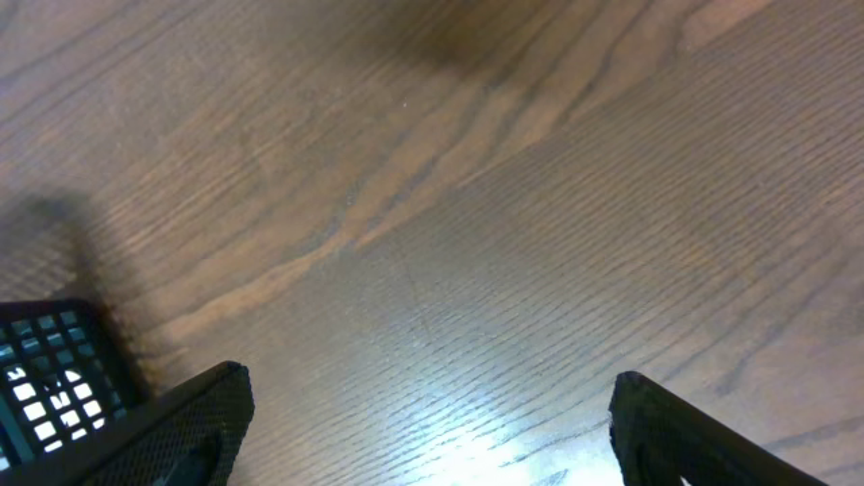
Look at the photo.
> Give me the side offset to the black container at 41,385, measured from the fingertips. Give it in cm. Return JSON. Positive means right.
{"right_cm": -22.1}
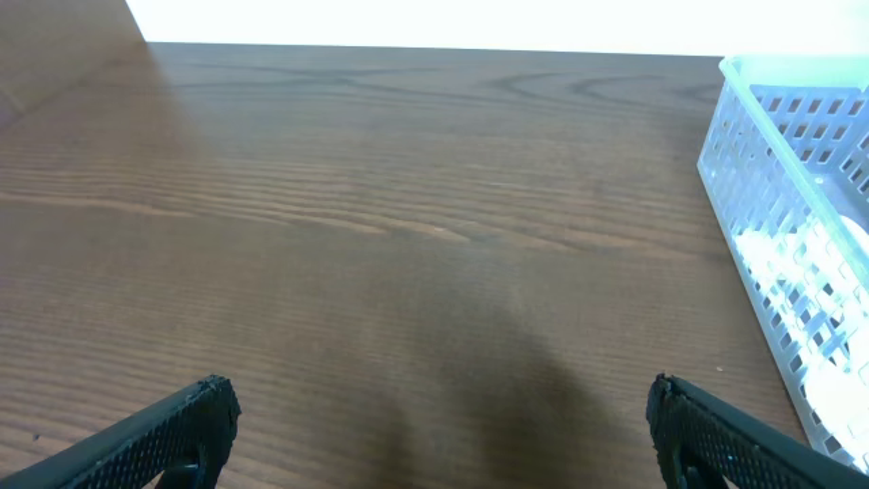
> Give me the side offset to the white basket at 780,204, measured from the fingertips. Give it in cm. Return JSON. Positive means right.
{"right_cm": 18.8}
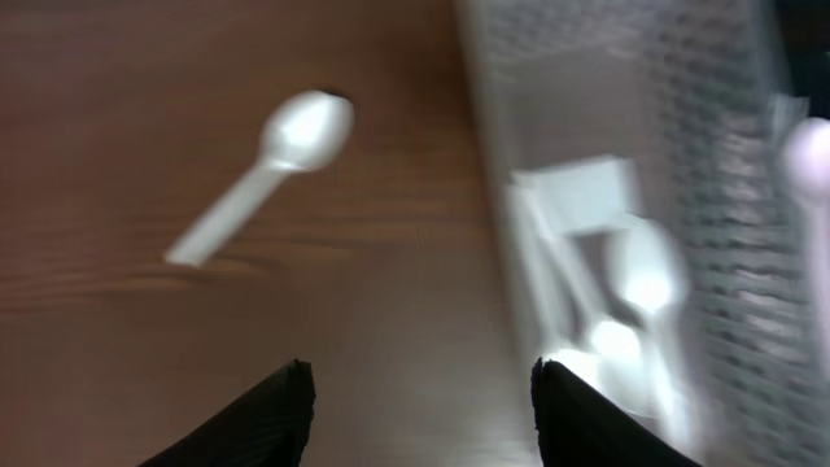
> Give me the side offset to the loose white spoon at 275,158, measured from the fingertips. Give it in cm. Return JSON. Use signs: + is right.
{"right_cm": -10.1}
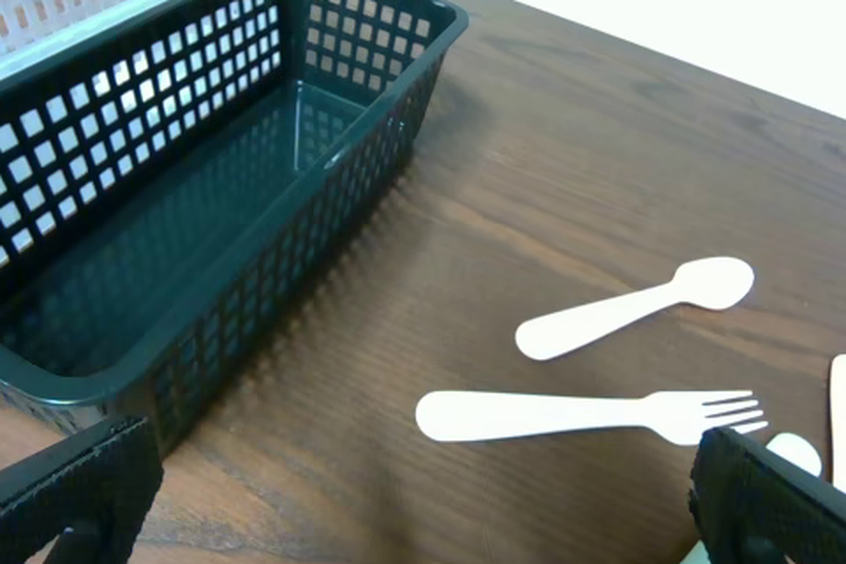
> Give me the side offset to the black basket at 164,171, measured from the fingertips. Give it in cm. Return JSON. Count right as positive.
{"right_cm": -14.1}
